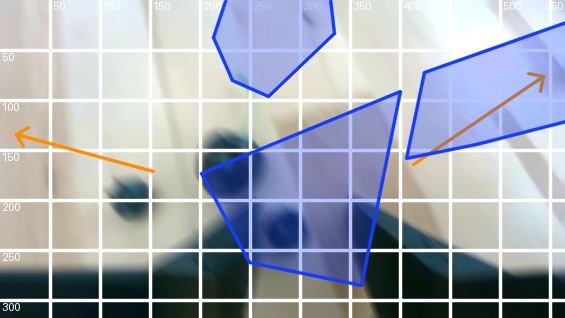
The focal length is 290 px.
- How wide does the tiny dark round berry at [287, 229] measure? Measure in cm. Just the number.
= 1.5
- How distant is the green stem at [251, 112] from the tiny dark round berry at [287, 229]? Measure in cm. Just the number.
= 5.4
